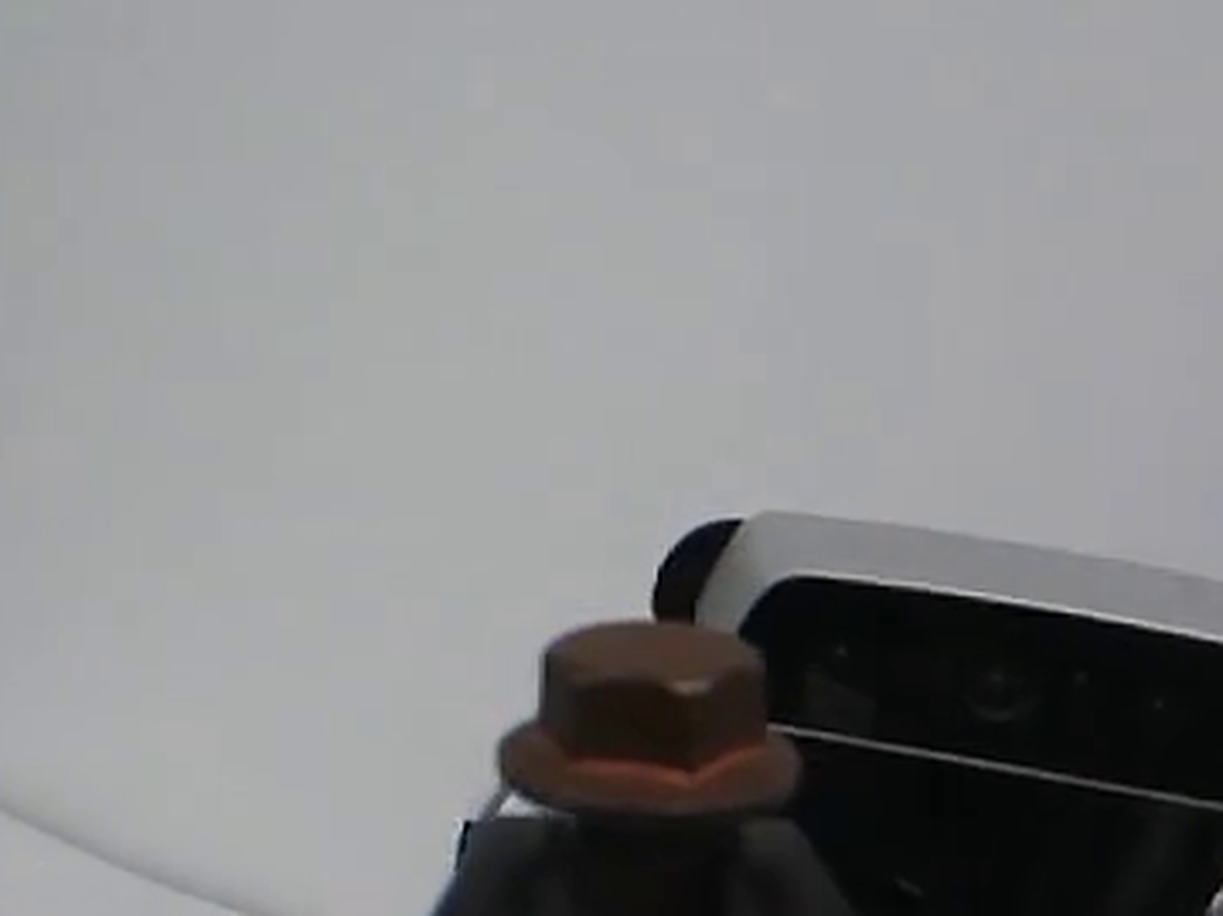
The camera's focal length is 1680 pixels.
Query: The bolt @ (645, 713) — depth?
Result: Approximately 10.5 cm
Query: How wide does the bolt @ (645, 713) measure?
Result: Approximately 1.6 cm
